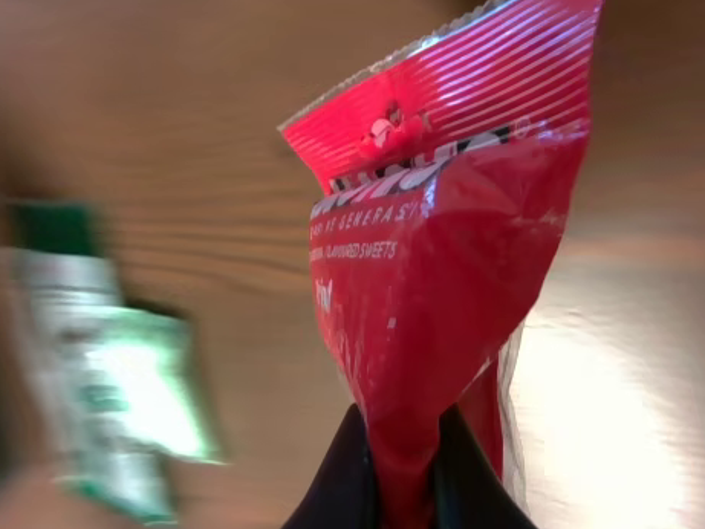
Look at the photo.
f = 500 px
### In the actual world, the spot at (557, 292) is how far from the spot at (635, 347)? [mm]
The distance is about 43 millimeters.

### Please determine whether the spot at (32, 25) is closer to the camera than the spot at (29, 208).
yes

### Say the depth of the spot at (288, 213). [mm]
Somewhere near 295 millimeters.

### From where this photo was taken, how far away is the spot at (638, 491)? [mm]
It's roughly 237 millimeters from the lens.

